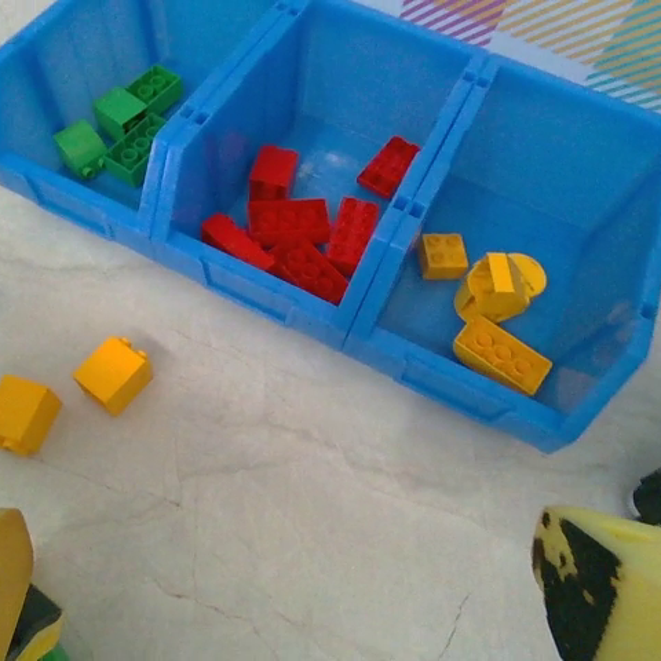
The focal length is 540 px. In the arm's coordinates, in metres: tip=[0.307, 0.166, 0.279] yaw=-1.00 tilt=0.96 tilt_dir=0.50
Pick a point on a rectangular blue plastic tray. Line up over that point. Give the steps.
Rectangular blue plastic tray: at (557, 172)
Where the gripper would land: (243, 602)
Gap right in the picture ≈ 0.248 m
Gap up in the picture ≈ 0.308 m
Picture right, in the arm's axes = (cos(yaw), sin(yaw)) = (cos(-1.00), sin(-1.00)) = (0.540, -0.841)
Picture up, in the arm's axes = (-sin(yaw), cos(yaw)) = (0.841, 0.540)
Move = gap right * picture right + gap up * picture up = 0.248 * (0.540, -0.841) + 0.308 * (0.841, 0.540) = (0.393, -0.042) m
Goal = tip + move = (0.307, 0.166) + (0.393, -0.042) = (0.700, 0.124) m
Distance to move = sqrt(0.393^2 + (-0.042)^2) = 0.395 m
Lined up before the move (within 0.02 m)? 0.395 >= 0.02, so no
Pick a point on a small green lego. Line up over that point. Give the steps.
Small green lego: at (128, 157)
Where the gripper would land: (243, 602)
Gap right in the picture ≈ -0.103 m
Gap up in the picture ≈ 0.339 m
Picture right, in the arm's axes = (cos(yaw), sin(yaw)) = (cos(-1.00), sin(-1.00)) = (0.540, -0.841)
Picture up, in the arm's axes = (-sin(yaw), cos(yaw)) = (0.841, 0.540)
Move = gap right * picture right + gap up * picture up = -0.103 * (0.540, -0.841) + 0.339 * (0.841, 0.540) = (0.229, 0.270) m
Goal = tip + move = (0.307, 0.166) + (0.229, 0.270) = (0.536, 0.436) m
Distance to move = sqrt(0.229^2 + 0.270^2) = 0.354 m
Lined up before the move (within 0.02 m)? 0.354 >= 0.02, so no
